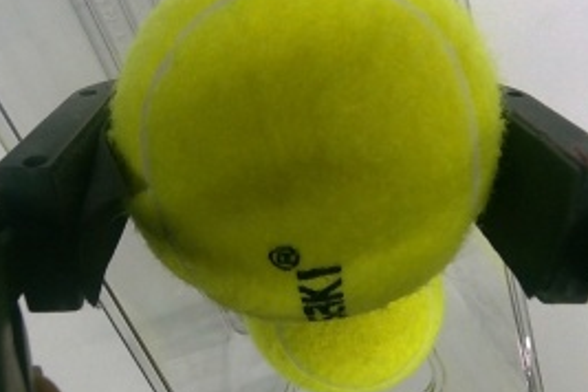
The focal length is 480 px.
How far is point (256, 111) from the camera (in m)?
0.077
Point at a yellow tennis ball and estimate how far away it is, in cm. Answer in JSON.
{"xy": [305, 126], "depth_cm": 7.7}
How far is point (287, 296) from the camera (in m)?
0.087
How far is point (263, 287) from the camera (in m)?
0.087
